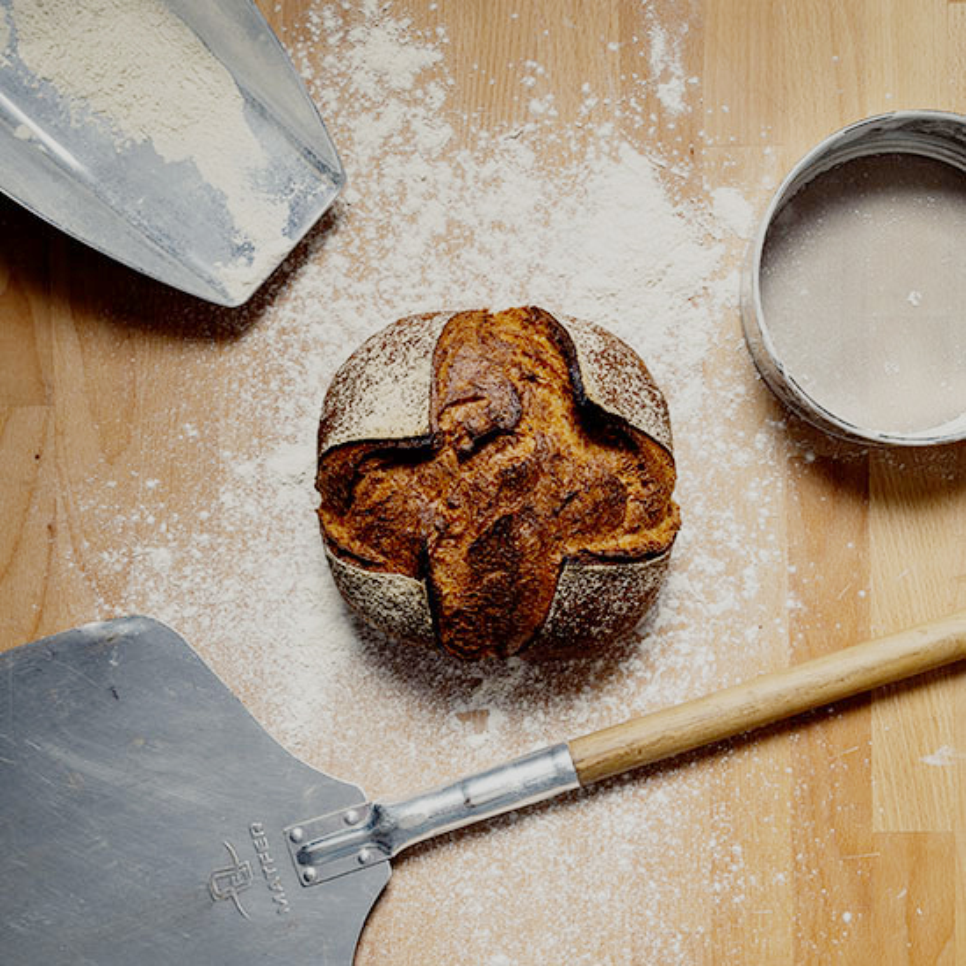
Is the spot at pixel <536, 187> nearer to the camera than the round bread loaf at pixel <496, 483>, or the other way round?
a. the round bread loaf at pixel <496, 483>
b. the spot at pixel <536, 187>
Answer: a. the round bread loaf at pixel <496, 483>
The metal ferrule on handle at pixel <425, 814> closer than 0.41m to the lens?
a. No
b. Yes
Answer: a. No
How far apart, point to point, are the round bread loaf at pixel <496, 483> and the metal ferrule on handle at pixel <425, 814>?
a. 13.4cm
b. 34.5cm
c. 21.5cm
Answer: c. 21.5cm
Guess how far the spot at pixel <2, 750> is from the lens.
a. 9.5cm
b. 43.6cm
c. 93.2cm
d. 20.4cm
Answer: c. 93.2cm
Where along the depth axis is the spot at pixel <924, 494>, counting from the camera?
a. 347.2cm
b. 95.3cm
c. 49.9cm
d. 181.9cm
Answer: b. 95.3cm
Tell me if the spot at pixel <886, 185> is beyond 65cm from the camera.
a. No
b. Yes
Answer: b. Yes
